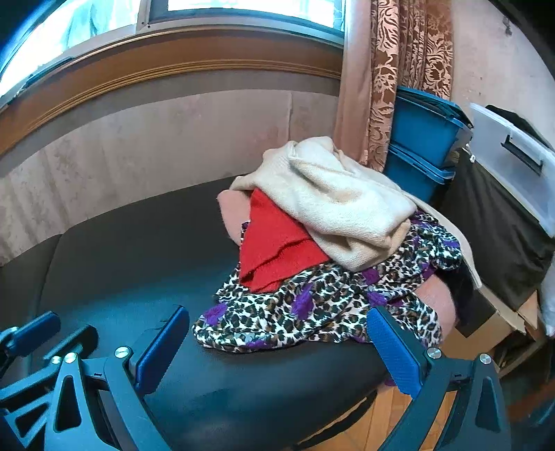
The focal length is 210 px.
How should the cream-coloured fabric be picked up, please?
Pinch a raised fold and lift gently.

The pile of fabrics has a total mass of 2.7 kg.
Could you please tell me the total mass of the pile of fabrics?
2.7 kg

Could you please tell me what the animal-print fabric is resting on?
The animal-print fabric is on the dark cushioned surface.

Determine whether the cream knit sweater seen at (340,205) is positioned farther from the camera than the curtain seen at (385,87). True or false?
False.

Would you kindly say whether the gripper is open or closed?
It is open.

